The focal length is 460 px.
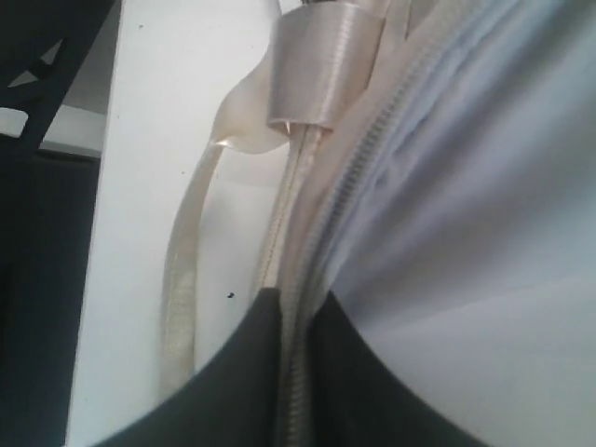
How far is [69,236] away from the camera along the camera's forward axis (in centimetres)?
44.6

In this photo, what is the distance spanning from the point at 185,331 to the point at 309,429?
0.159m

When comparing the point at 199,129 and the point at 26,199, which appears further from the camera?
the point at 26,199

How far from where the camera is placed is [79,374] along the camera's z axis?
24.0 cm

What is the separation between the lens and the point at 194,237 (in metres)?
0.250

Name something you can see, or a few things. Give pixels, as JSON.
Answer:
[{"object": "zipper", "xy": [358, 178]}]

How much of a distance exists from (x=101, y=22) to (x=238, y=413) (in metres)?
0.278

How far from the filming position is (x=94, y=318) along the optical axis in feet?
0.797

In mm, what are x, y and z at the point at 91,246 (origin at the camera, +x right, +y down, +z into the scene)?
(-109, 23, 247)

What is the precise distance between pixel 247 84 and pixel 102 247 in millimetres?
118

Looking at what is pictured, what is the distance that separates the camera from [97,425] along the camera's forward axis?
0.781 feet

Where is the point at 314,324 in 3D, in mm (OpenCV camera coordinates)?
(4, 26, 100)

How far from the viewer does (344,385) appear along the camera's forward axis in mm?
76

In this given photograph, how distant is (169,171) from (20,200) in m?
0.240

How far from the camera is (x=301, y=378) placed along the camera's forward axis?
102mm

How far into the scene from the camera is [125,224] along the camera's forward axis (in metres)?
0.248

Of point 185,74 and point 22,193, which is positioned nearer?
point 185,74

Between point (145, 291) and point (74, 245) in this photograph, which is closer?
point (145, 291)
